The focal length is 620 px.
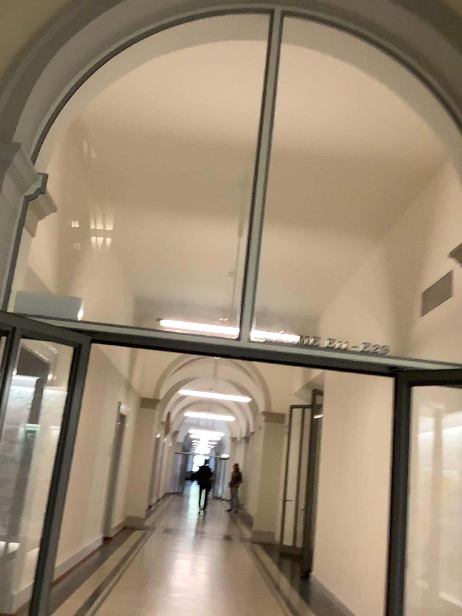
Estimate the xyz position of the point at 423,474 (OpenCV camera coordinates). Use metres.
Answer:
(1.38, 1.20, 4.46)

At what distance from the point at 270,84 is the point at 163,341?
65.4 inches

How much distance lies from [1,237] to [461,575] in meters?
3.31

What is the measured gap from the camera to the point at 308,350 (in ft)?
10.8

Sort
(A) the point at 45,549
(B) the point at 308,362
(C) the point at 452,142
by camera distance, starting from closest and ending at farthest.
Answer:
(A) the point at 45,549 < (B) the point at 308,362 < (C) the point at 452,142

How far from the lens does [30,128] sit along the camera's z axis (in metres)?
3.27

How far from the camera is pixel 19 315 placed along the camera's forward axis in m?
2.89

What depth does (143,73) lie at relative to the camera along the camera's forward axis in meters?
4.14

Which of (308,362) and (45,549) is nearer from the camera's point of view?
(45,549)

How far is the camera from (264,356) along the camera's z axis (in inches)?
129

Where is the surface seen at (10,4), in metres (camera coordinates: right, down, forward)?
(-1.22, -1.68, 3.41)

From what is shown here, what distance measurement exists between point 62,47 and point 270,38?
1.22m

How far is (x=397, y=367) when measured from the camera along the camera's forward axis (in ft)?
10.5

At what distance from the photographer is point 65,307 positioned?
338 centimetres

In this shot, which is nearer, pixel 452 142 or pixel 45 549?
pixel 45 549

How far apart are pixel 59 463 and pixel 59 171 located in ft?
5.91

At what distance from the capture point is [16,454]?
283cm

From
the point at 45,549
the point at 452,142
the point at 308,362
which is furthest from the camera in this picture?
the point at 452,142

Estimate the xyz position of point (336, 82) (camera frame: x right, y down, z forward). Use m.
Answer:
(0.80, -1.71, 4.73)

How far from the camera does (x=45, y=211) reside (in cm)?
372

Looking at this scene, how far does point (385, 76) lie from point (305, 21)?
2.01 ft

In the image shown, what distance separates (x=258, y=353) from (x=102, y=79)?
1.97 m
